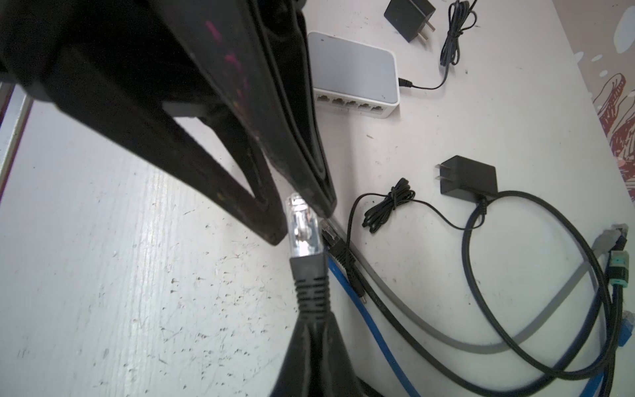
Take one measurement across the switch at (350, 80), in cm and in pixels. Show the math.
Physical size ≈ 7.1 cm
Edge pixels: (343, 107), (360, 43)
Size in the image = √((360 - 343)² + (107 - 43)²) = 66 px
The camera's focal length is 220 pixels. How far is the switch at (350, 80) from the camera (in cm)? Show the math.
Depth = focal length · physical size / size in the image = 220 · 7.1 / 66 = 23.7 cm
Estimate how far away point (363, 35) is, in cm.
27.7
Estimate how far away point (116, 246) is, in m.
0.161
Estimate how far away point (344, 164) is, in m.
0.225
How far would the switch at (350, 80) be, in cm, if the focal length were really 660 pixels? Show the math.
Depth = focal length · physical size / size in the image = 660 · 7.1 / 66 = 71.0 cm
